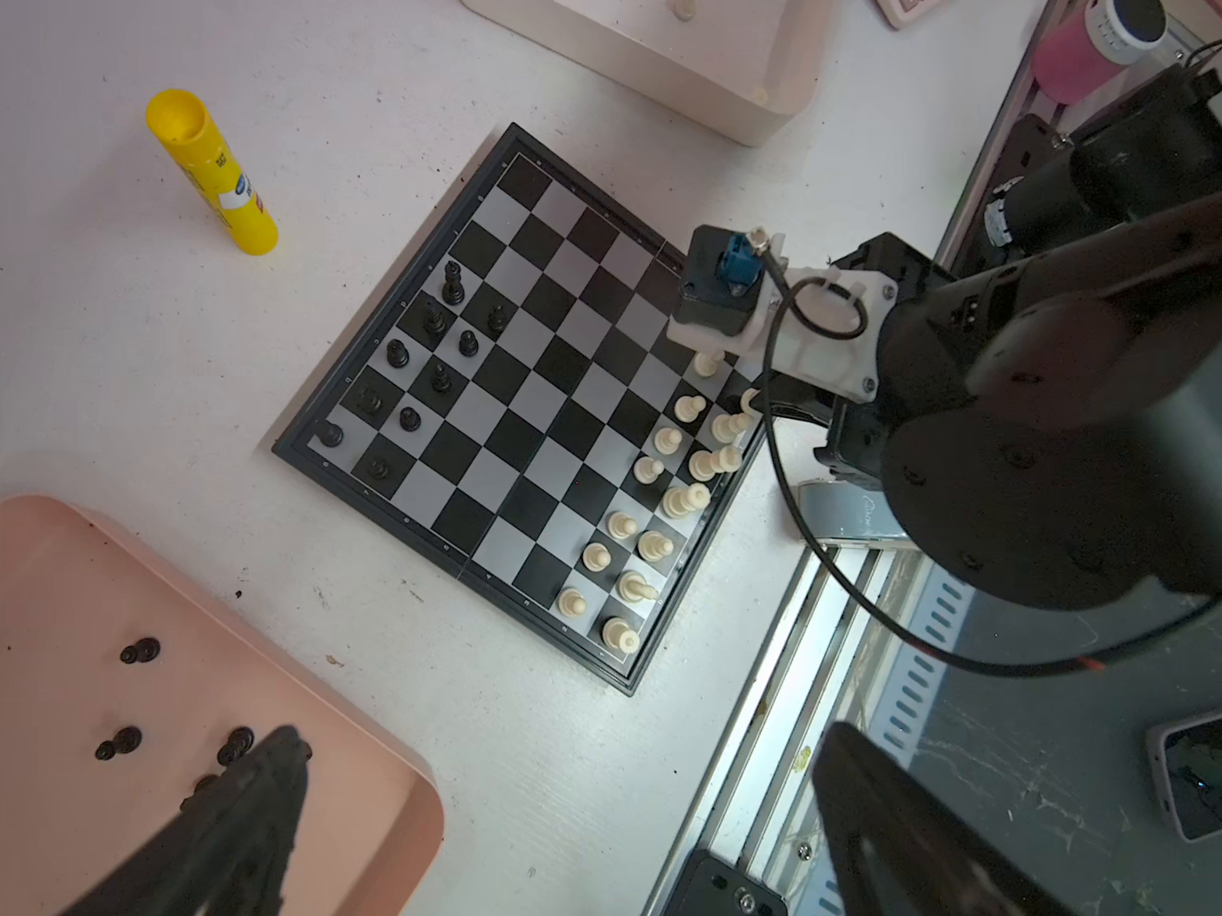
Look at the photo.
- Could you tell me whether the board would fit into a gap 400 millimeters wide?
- yes
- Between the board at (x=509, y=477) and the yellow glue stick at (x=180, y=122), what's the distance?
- 224 millimeters
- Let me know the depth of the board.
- 317 millimeters
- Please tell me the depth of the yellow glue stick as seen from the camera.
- 239 millimeters
